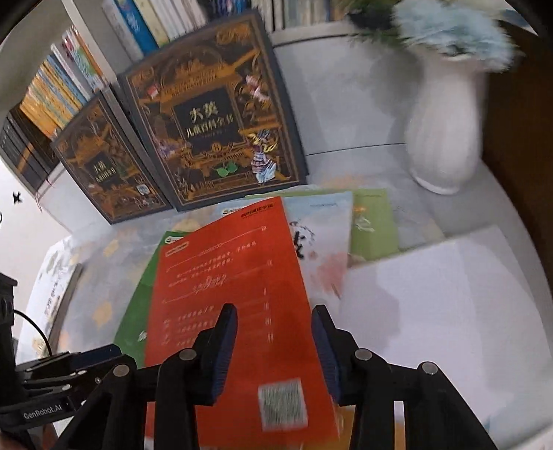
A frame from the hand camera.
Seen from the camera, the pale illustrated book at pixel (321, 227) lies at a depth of 7.8 in.
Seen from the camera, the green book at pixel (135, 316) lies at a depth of 8.7 in.
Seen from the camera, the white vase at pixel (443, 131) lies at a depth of 6.6 in.
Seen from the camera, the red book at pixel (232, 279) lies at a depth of 7.6 in.
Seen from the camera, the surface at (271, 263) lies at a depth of 7.5 in.
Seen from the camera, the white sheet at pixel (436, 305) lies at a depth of 5.9 in.
